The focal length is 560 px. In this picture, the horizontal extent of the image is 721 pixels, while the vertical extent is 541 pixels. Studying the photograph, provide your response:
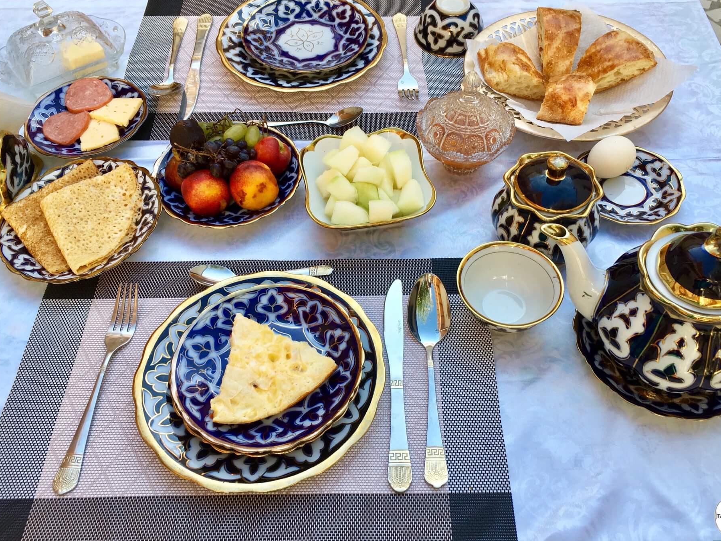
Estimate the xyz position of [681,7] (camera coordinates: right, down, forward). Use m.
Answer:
(0.74, -0.61, 1.27)

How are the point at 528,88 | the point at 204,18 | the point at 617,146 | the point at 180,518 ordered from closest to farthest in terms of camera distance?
1. the point at 180,518
2. the point at 617,146
3. the point at 528,88
4. the point at 204,18

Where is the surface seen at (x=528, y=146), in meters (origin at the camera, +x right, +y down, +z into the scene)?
(0.31, -0.23, 1.02)

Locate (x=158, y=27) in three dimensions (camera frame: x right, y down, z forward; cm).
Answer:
(-45, -54, 125)

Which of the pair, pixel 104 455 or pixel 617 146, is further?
pixel 617 146

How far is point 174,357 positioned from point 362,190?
371mm

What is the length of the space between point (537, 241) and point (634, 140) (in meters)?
0.39

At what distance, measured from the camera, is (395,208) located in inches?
33.5

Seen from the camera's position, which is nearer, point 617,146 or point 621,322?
point 621,322

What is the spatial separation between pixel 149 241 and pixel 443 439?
556mm

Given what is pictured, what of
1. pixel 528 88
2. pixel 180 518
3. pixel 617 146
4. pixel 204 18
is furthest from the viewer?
pixel 204 18

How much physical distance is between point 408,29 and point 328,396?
0.89 meters

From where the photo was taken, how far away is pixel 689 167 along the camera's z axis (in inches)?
38.2

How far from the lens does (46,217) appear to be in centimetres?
87

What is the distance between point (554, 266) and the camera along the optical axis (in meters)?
0.77

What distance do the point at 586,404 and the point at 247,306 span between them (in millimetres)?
470

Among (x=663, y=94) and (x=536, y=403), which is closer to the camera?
(x=536, y=403)

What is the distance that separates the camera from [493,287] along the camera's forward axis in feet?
2.68

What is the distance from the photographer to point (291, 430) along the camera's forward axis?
66cm

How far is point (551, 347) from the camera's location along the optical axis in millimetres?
770

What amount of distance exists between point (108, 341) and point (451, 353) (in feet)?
1.57

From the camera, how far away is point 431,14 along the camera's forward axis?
1151mm

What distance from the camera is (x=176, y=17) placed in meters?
1.26
